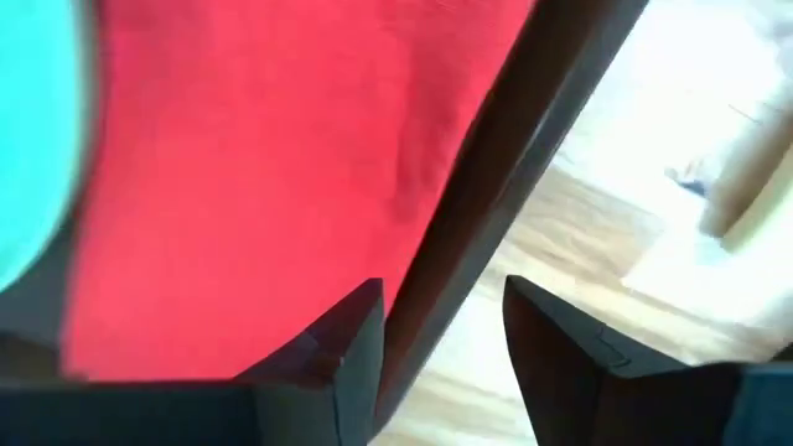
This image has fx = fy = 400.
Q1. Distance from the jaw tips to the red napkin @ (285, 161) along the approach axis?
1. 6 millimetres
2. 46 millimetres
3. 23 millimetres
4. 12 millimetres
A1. 2. 46 millimetres

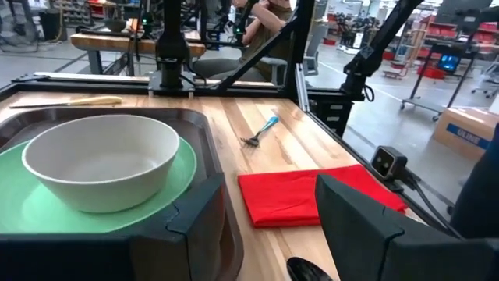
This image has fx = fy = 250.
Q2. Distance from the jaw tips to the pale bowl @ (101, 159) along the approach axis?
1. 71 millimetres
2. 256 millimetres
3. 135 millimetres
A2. 2. 256 millimetres

